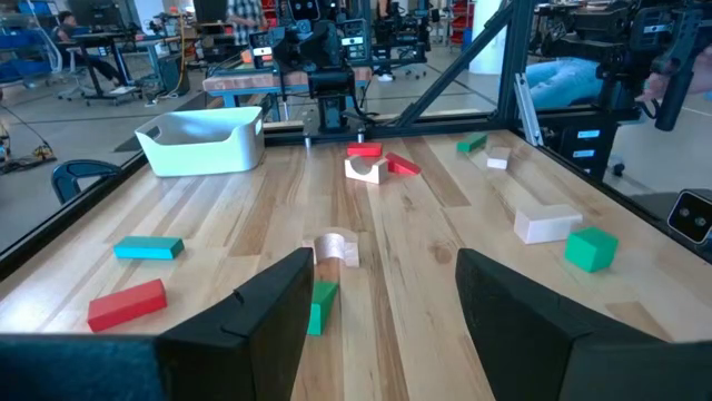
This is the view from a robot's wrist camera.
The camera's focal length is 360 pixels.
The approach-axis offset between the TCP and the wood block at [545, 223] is 26.2 cm.
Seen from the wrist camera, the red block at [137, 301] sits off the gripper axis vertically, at 14.1 cm down.
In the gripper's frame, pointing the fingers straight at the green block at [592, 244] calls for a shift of 21.4 cm to the right and 9.9 cm down.
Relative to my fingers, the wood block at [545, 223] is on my right.
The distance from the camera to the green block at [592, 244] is 34.3 cm.
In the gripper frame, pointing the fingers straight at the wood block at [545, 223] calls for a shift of 19.1 cm to the right and 9.7 cm down.
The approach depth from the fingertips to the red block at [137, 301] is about 18.0 cm.
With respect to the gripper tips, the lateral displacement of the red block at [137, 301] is 21.4 cm to the left.
